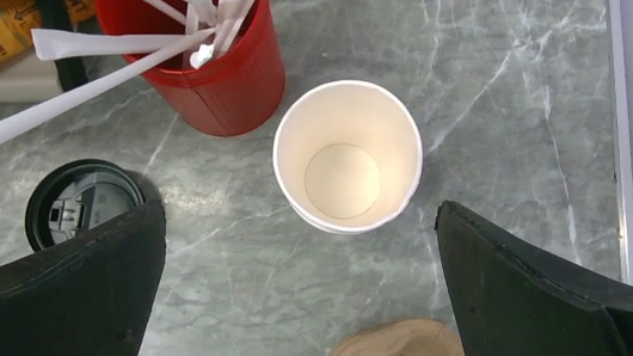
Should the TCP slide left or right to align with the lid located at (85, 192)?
Easy: left.
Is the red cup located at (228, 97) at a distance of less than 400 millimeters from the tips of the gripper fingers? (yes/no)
yes
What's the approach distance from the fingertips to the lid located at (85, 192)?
14 centimeters forward.
